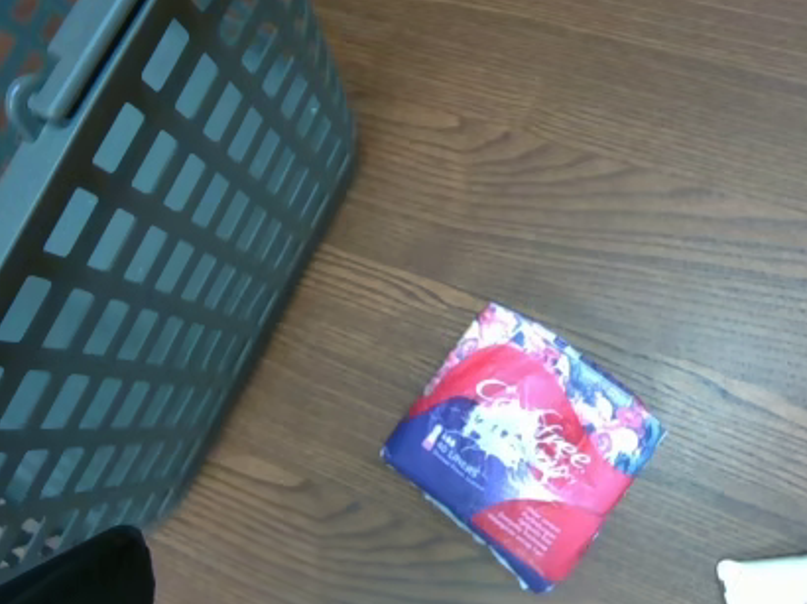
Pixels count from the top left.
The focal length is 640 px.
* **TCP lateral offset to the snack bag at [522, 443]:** 1 inch to the right.
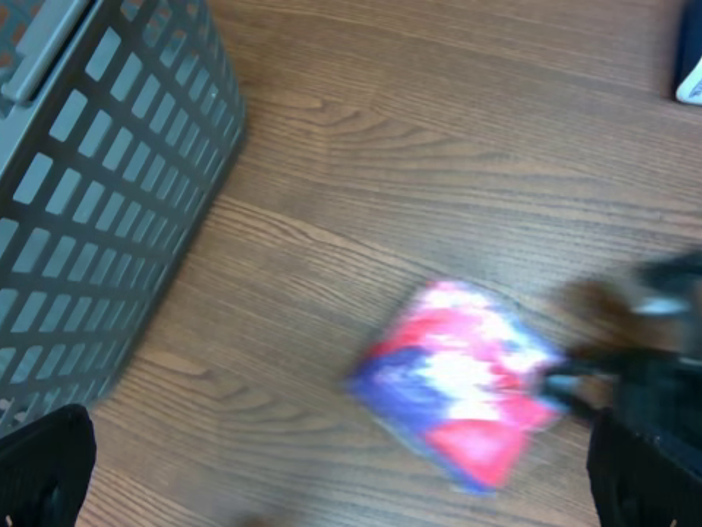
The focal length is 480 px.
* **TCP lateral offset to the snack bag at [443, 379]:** 3 inches to the right.
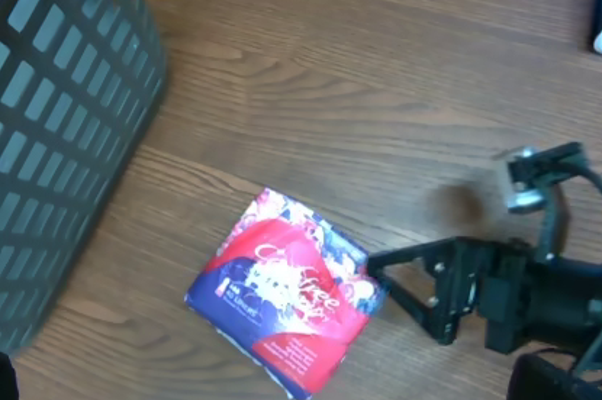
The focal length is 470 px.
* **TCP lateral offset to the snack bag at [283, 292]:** 1 inch to the right.
